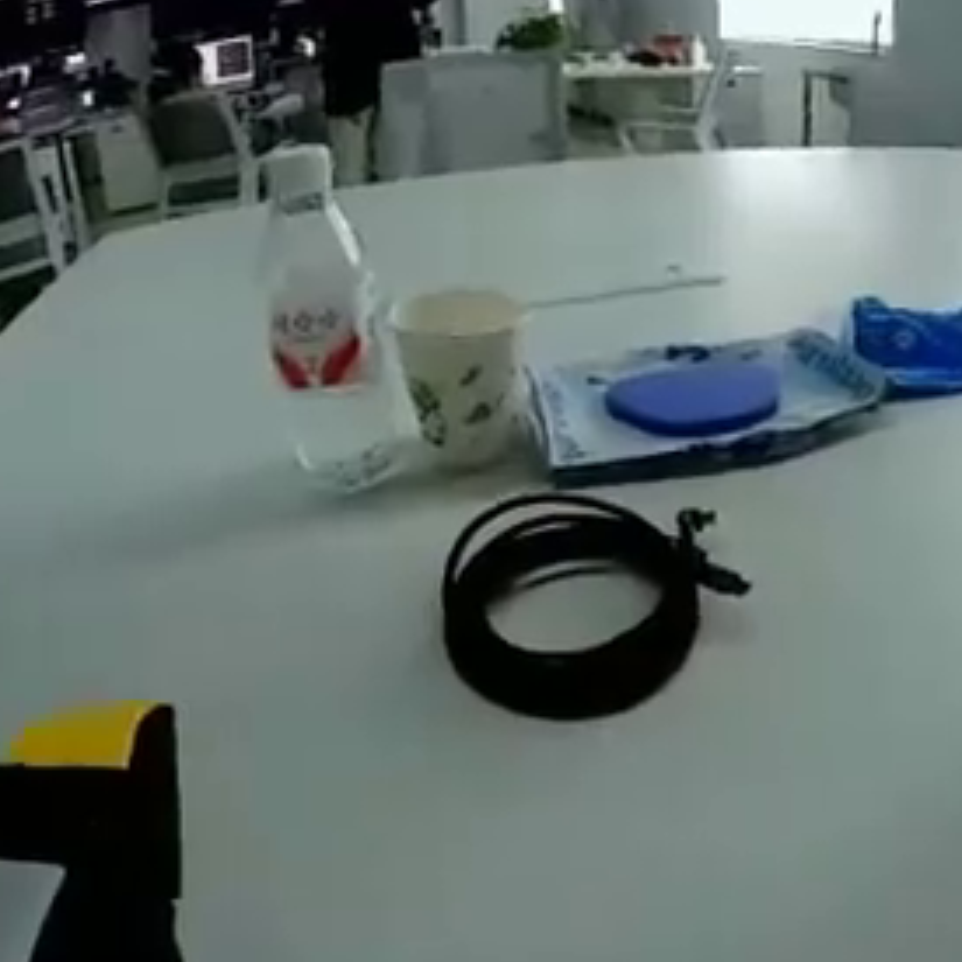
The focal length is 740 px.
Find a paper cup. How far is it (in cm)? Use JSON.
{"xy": [460, 379], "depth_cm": 36.7}
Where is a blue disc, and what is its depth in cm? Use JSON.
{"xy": [687, 404], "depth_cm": 42.7}
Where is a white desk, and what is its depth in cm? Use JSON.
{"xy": [907, 603], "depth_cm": 28.8}
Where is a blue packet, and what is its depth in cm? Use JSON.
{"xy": [932, 344], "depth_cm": 47.9}
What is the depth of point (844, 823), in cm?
19.9
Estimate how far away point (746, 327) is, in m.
0.56
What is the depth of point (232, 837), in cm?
19.6
